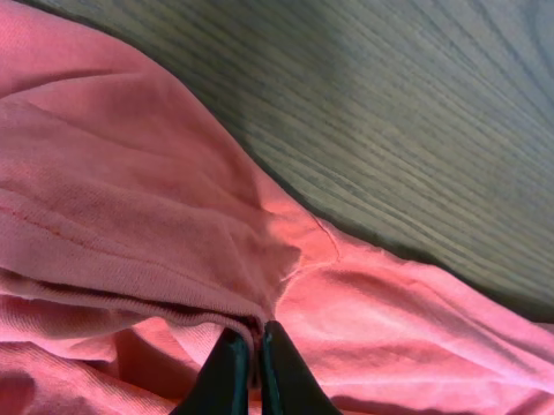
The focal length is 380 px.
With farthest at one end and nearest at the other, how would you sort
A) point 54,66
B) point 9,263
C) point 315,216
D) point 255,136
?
point 315,216 > point 255,136 > point 54,66 > point 9,263

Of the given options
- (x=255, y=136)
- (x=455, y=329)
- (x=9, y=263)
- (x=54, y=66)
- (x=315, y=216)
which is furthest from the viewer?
(x=455, y=329)

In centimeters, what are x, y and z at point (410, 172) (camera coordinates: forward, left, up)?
(22.1, -7.6, 2.0)

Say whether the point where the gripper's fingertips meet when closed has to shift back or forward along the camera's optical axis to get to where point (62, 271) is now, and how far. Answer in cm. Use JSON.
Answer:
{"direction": "forward", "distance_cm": 2.4}

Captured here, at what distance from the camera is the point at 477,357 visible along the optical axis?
0.798 feet

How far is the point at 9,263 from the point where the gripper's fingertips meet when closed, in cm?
8.3

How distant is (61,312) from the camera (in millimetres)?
127

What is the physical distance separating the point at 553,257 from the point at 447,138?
0.148 m

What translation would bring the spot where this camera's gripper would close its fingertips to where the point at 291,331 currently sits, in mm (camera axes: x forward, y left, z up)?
(102, -14, -31)

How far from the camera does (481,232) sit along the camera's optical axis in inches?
10.03

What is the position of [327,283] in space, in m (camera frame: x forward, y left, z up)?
(0.200, -0.026, -0.040)

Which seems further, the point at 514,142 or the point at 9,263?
the point at 514,142

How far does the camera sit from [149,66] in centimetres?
14.8

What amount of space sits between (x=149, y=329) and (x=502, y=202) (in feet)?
0.772

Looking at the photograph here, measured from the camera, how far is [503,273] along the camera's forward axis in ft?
0.890

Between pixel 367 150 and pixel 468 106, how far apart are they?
0.077 meters

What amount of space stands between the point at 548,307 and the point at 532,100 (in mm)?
160

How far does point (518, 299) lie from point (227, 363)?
0.939 ft

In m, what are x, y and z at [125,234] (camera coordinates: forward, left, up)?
(0.132, 0.055, -0.010)

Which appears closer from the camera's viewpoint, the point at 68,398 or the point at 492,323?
the point at 68,398

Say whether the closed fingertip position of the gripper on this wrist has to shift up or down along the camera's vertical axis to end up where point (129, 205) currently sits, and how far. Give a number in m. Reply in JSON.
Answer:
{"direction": "up", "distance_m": 0.035}

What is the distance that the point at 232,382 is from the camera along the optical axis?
0.208 feet

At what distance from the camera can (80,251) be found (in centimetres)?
12.3

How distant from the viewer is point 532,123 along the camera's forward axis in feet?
0.850

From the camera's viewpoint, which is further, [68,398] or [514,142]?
[514,142]

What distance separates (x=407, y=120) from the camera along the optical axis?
214 millimetres

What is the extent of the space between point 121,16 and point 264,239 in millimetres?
112
